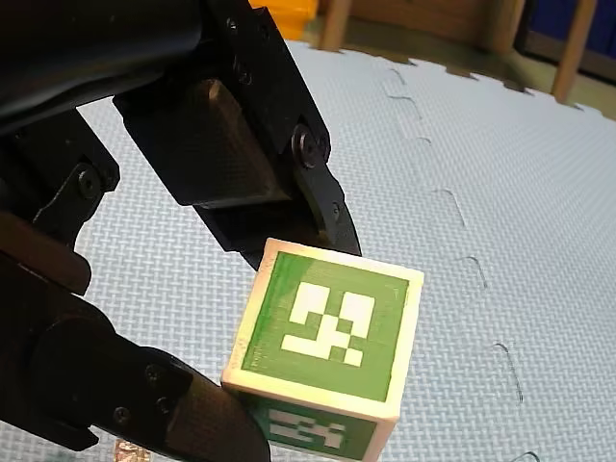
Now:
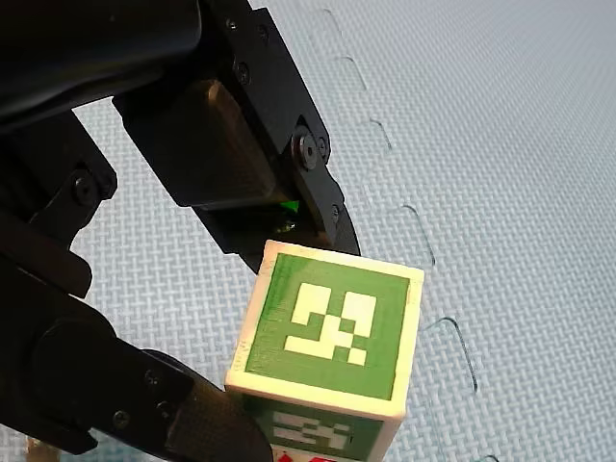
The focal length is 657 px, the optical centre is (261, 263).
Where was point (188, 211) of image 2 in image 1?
hidden
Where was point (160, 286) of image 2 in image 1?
hidden
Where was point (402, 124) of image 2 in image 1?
[489, 261]
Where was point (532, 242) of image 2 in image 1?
[600, 382]
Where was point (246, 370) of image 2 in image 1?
moved
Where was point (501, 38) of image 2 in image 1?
[579, 182]
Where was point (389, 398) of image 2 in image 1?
moved
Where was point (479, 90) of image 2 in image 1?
[559, 233]
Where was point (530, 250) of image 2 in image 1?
[598, 390]
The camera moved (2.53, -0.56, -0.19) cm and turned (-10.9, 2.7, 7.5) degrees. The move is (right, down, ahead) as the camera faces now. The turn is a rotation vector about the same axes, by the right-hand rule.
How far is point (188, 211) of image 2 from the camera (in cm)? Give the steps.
In image 1: hidden, so can't triangulate
Depth by eye ≈ 26.2 cm
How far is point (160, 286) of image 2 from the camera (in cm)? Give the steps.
In image 1: hidden, so can't triangulate
Depth by eye ≈ 23.6 cm
